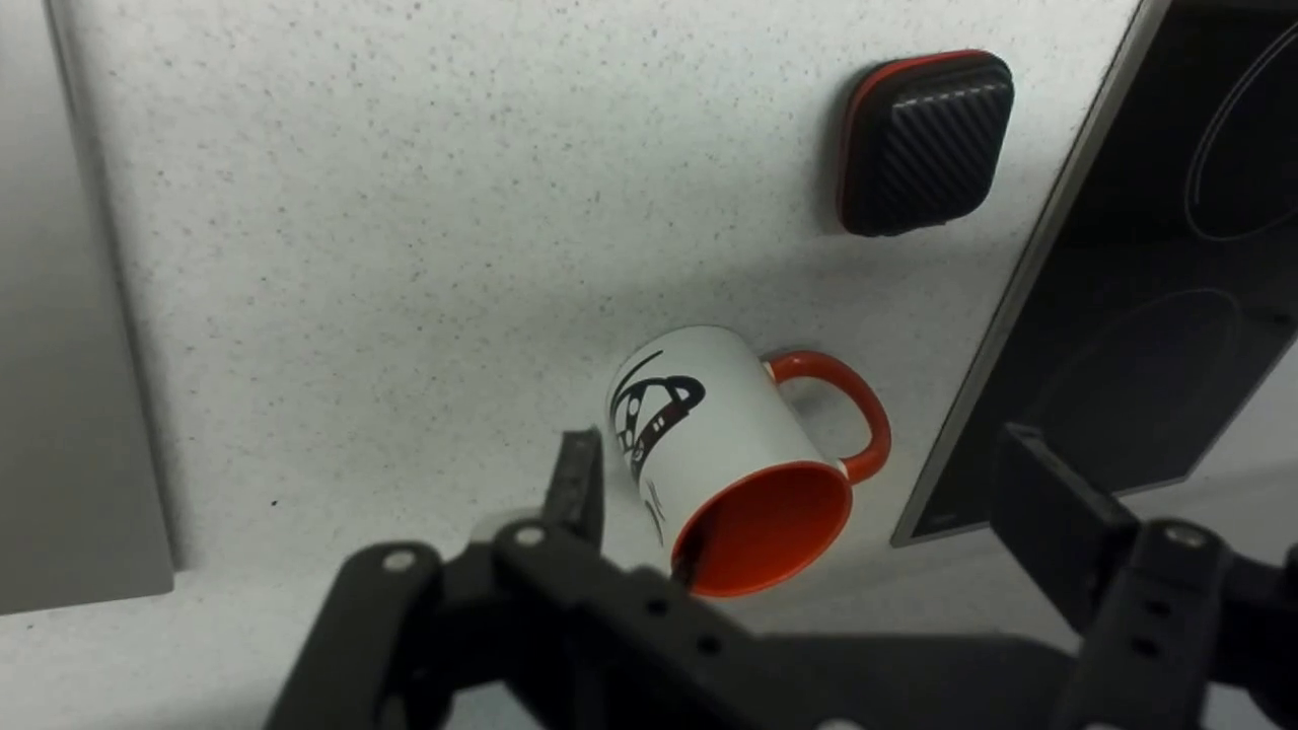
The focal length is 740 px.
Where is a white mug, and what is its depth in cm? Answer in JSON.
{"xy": [754, 513], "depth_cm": 35.9}
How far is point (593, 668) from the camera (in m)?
0.096
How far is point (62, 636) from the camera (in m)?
0.346
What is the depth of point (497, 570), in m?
0.112
